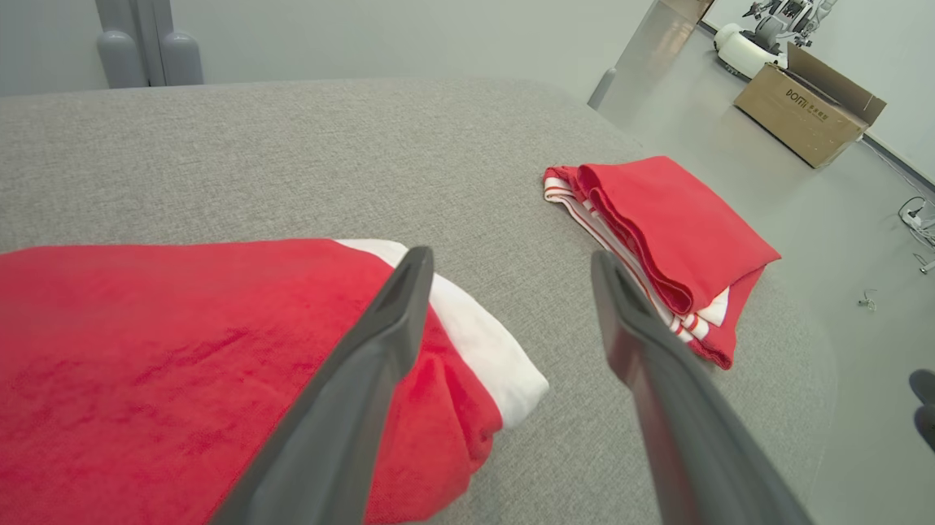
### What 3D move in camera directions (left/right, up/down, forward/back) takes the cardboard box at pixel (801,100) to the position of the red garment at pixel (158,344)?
Left by 1608 millimetres / down by 735 millimetres / back by 1830 millimetres

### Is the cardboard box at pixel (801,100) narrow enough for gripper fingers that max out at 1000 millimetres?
Yes

